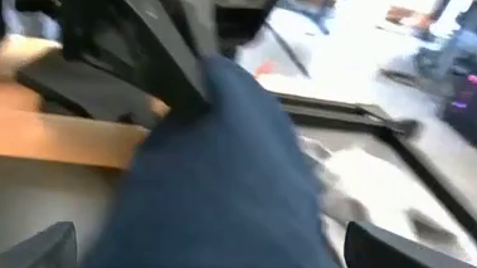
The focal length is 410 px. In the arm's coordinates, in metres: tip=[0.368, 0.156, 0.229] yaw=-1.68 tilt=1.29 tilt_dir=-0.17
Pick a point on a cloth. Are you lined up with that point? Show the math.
Cloth: pixel (215, 189)
Where the gripper would land if it went straight down: below the picture
Gap right in the picture: about 0.002 m
Gap up in the picture: about 0.028 m
Picture right, in the arm's axes = (cos(yaw), sin(yaw)) = (cos(-1.68), sin(-1.68)) = (-0.109, -0.994)
Picture up, in the arm's axes = (-sin(yaw), cos(yaw)) = (0.994, -0.109)
Move = gap right * picture right + gap up * picture up = 0.002 * (-0.109, -0.994) + 0.028 * (0.994, -0.109) = (0.028, -0.005) m
Target = tip + move = (0.368, 0.156) + (0.028, -0.005) = (0.396, 0.151) m
Length of the move = sqrt(0.028^2 + (-0.005)^2) = 0.028 m
Lined up (within 0.02 m)? 0.028 >= 0.02, so no
